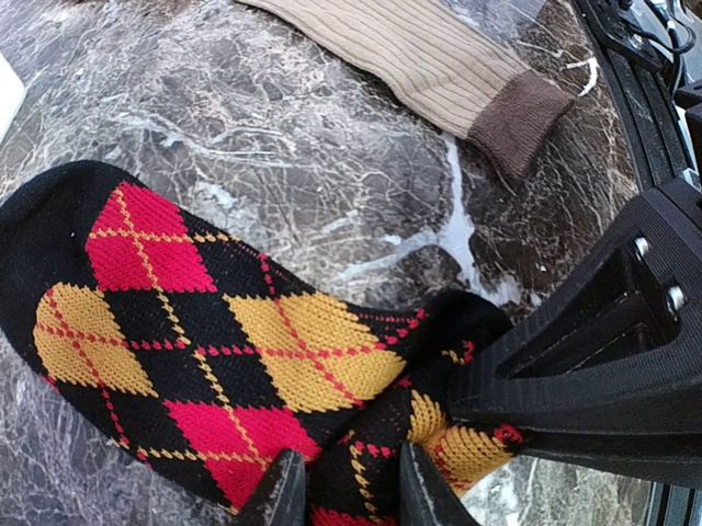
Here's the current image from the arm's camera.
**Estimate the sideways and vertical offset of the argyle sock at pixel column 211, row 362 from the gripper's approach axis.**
Left 3.9 centimetres, then up 2.2 centimetres.

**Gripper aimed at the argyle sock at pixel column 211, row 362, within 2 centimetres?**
No.

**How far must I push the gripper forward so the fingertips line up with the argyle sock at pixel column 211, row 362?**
1.6 centimetres.

